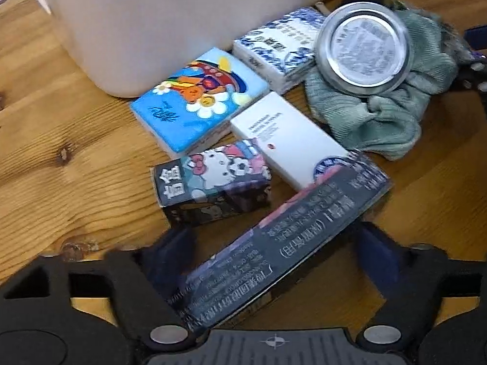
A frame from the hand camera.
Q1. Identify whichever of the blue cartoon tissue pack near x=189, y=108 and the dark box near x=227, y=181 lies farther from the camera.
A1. The blue cartoon tissue pack

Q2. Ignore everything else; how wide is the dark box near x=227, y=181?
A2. 0.033 metres

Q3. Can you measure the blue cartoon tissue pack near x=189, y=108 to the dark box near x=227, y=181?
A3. 0.051 metres

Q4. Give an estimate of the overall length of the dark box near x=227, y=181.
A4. 0.051 metres

